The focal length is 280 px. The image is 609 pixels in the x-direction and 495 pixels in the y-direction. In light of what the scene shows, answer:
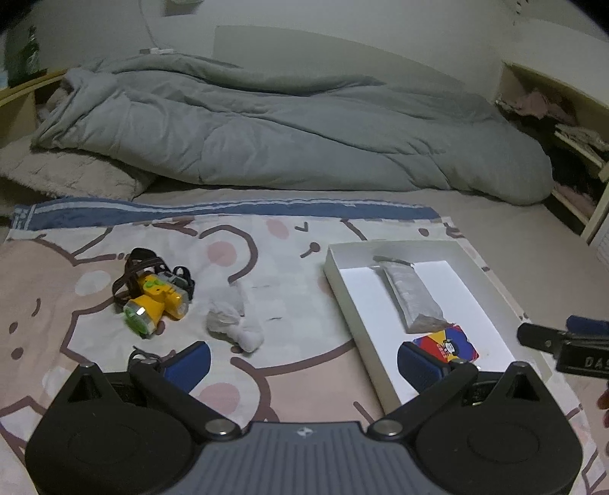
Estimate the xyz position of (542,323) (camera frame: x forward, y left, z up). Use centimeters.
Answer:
(43.9, -49.5, -9.1)

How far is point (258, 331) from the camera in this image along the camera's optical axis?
1.055ft

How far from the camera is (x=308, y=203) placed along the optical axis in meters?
0.567

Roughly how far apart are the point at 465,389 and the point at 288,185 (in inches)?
23.92

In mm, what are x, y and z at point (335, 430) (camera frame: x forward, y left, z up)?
(60, -7, -35)

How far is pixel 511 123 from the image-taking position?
3.385 ft

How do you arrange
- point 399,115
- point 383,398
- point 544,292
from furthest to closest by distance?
point 399,115 > point 544,292 > point 383,398

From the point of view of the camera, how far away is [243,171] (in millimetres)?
575

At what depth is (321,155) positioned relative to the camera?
620 mm

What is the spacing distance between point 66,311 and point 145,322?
151mm

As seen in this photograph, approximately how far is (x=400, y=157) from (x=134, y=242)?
65.4 cm

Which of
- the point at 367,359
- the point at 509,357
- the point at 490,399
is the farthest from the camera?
the point at 509,357

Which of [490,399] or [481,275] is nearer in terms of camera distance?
[490,399]

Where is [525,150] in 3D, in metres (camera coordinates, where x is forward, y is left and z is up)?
(0.823, -0.908, 0.536)

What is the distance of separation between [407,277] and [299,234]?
0.187m

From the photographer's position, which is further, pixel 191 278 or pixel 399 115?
pixel 399 115

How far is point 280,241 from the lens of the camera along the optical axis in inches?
17.63

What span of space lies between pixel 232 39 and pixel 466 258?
40.71 inches

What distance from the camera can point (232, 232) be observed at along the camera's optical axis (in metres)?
0.436

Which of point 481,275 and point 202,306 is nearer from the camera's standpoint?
point 202,306

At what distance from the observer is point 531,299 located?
0.489 m

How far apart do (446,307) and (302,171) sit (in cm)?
41.7

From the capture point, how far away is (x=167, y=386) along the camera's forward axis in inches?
3.03
